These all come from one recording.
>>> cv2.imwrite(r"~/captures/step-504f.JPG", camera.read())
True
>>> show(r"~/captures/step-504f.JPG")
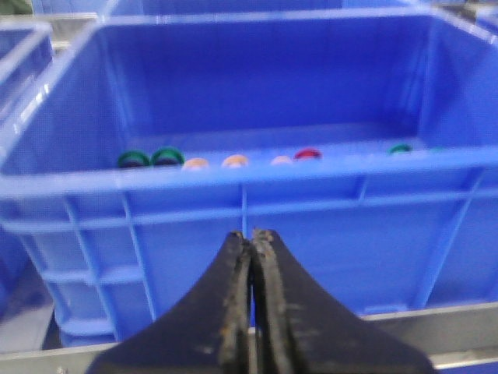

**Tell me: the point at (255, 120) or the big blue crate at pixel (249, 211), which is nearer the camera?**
The big blue crate at pixel (249, 211).

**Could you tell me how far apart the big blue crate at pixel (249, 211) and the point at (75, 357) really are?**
0.168 m.

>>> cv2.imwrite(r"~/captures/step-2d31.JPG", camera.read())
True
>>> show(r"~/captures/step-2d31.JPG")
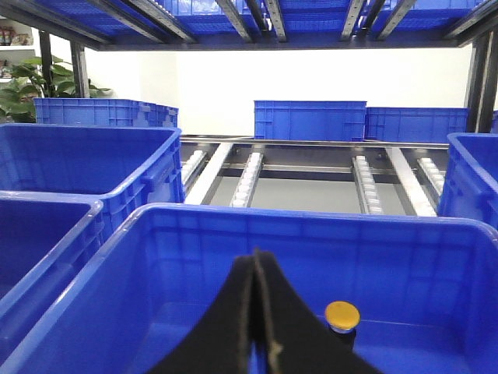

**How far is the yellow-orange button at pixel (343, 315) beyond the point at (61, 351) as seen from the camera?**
0.100 m.

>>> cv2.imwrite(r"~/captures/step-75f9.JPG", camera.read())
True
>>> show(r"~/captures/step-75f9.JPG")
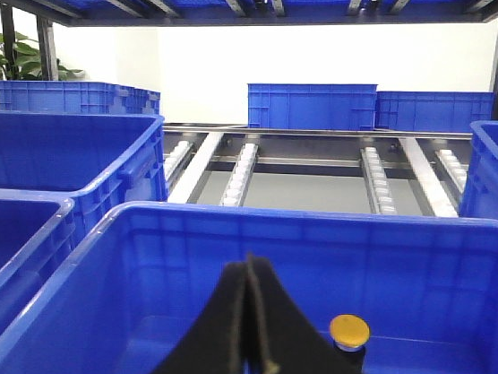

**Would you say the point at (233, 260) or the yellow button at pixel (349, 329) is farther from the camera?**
The point at (233, 260).

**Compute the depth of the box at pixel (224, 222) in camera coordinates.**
0.491 m.

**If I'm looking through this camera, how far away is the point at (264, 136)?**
1.157 m.

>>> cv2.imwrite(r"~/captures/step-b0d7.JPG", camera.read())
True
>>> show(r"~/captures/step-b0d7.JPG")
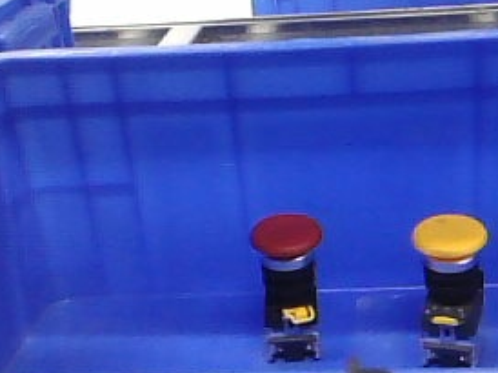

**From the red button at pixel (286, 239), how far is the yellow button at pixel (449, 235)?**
0.086 m.

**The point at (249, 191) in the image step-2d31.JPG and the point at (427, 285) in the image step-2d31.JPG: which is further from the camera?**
The point at (249, 191) in the image step-2d31.JPG.

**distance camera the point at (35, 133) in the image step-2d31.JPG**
0.874 m.

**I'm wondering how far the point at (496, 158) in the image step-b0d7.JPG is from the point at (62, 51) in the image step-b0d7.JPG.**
0.256 m.

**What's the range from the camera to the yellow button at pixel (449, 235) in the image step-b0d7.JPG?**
0.450 m.

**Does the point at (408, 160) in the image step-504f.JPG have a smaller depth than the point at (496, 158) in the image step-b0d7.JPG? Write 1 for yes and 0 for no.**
1

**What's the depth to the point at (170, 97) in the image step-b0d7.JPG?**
0.516 m.

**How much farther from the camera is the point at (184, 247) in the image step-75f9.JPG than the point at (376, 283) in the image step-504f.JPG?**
0.227 m.

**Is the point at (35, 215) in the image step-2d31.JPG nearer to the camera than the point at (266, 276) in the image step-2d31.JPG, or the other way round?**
The point at (266, 276) in the image step-2d31.JPG.

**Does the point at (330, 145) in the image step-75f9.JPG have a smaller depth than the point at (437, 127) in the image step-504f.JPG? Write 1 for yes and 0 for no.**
0

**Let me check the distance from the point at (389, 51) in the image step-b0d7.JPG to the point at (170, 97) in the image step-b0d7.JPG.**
0.127 m.

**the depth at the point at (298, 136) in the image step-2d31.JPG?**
1.520 m.

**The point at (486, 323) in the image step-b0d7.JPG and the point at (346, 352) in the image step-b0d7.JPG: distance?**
0.084 m.

